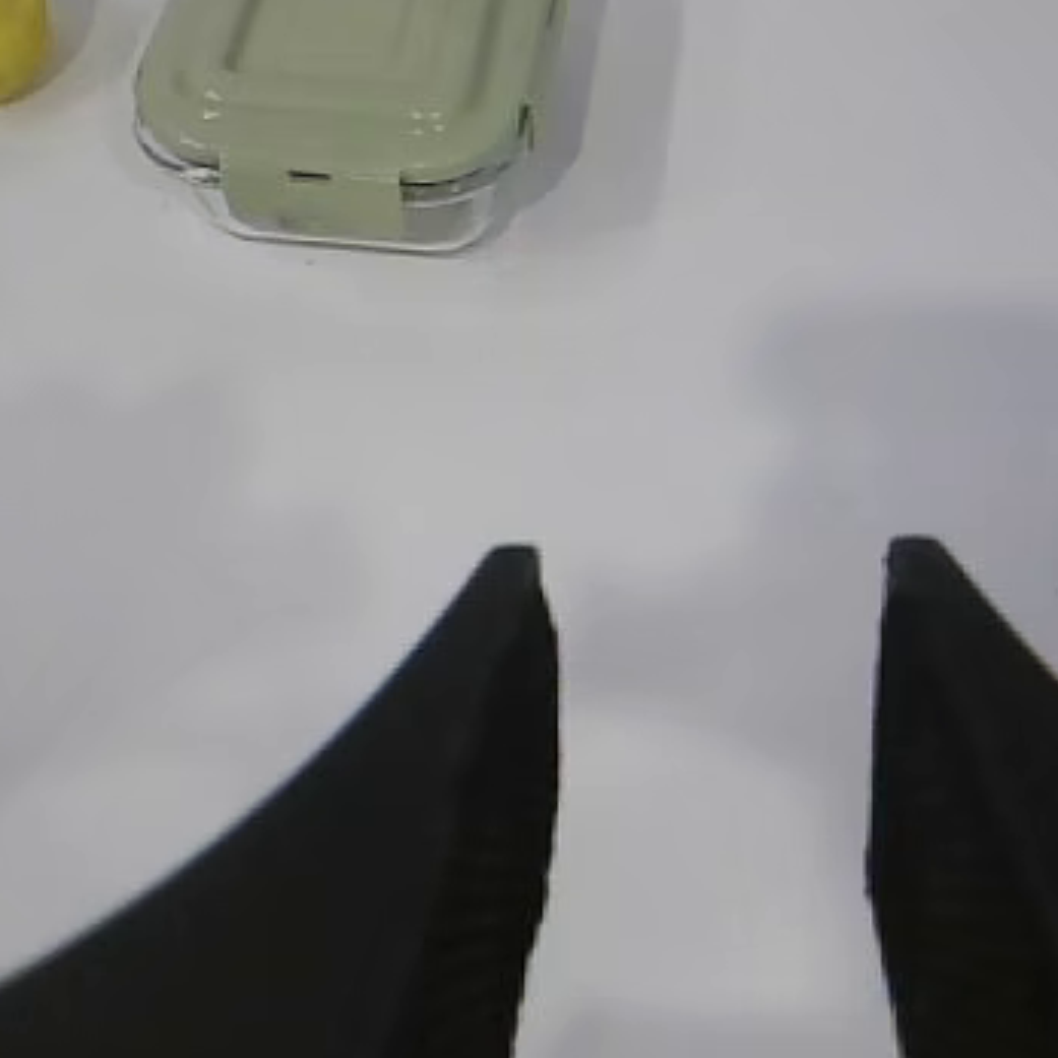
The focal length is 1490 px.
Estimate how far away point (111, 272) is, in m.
0.427
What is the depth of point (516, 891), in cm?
9.7
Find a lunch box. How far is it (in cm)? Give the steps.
Location: (358, 22)
Endpoints: (166, 9), (553, 60)
Span in the image = √((553 - 166)² + (60 - 9)²) = 390 px
True span ≈ 10.7 cm
Depth = focal length · true span / span in the image = 1490 · 10.7 / 390 = 40.9 cm
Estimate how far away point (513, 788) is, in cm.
9.5
